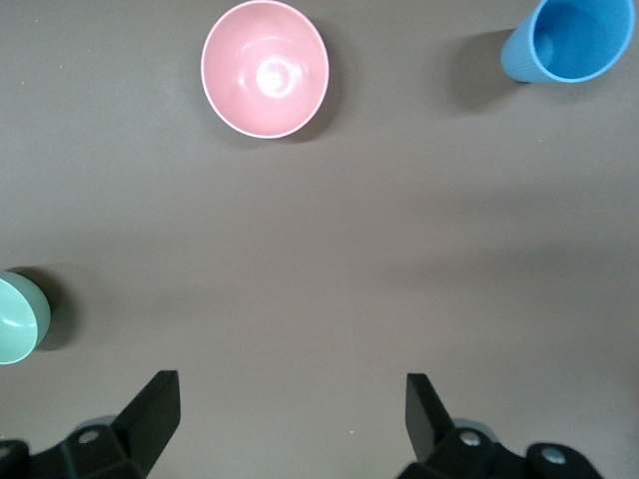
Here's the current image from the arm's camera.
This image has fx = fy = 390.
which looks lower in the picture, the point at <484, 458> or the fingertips the point at <484, 458>
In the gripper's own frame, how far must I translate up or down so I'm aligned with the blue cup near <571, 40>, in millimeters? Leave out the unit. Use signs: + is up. 235
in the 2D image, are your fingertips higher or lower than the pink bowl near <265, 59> lower
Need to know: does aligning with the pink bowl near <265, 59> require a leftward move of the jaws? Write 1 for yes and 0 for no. 1
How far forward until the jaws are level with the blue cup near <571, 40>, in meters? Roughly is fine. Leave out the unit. 0.25
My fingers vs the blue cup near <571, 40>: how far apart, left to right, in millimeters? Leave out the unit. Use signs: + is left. -266
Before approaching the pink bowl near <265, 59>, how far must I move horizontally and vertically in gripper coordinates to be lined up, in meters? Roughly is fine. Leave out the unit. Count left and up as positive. [0.05, 0.23]
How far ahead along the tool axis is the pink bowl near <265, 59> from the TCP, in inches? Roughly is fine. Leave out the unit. 12
